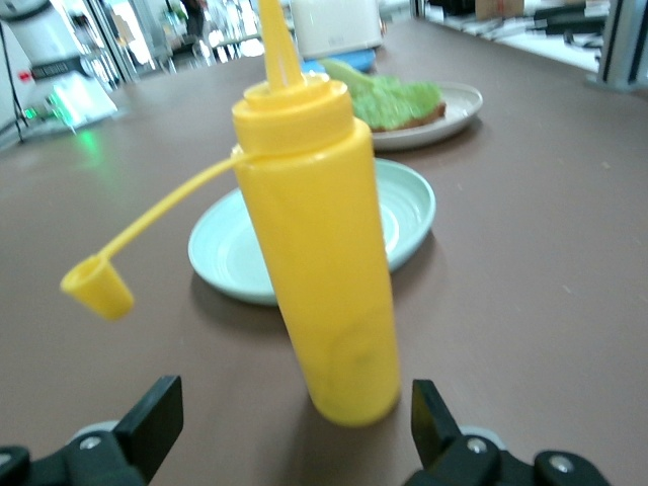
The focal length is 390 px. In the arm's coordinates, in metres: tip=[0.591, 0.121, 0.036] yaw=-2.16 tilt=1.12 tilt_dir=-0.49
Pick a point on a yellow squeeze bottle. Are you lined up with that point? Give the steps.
Yellow squeeze bottle: pixel (317, 247)
Where the gripper would land if it went straight down: (321, 439)
Offset right in the image ≈ 0.022 m
Offset up in the image ≈ -0.001 m
Image right, in the arm's axes = (cos(yaw), sin(yaw)) = (cos(-2.16), sin(-2.16)) = (-0.556, -0.831)
Image up, in the arm's axes = (-sin(yaw), cos(yaw)) = (0.831, -0.556)
Move = offset right * image right + offset up * image up = 0.022 * (-0.556, -0.831) + (-0.001) * (0.831, -0.556) = (-0.013, -0.018) m
Target = tip + move = (0.591, 0.121) + (-0.013, -0.018) = (0.578, 0.103) m
Distance to move = sqrt((-0.013)^2 + (-0.018)^2) = 0.022 m
Lined up (within 0.02 m)? 0.022 >= 0.02, so no
